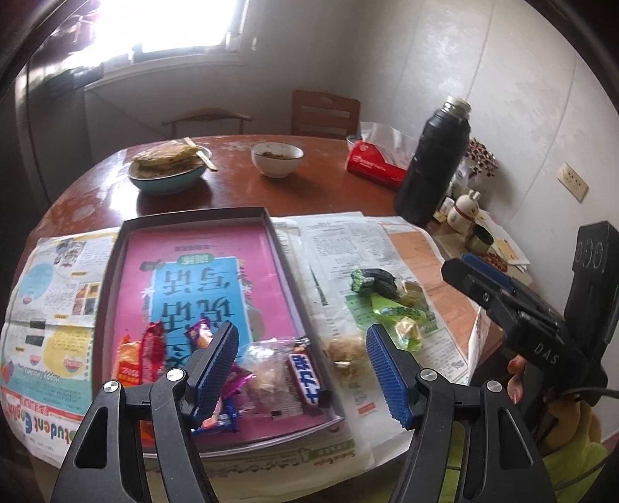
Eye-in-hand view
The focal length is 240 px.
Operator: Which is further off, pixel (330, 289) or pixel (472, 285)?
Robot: Pixel (330, 289)
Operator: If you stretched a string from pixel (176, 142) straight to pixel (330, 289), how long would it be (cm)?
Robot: 44.6 cm
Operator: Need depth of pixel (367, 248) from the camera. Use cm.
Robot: 39.0 cm
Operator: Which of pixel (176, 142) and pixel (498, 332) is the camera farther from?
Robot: Pixel (176, 142)
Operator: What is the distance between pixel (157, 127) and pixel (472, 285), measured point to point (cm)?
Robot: 143.5 cm
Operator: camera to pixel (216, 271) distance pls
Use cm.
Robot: 28.7 cm
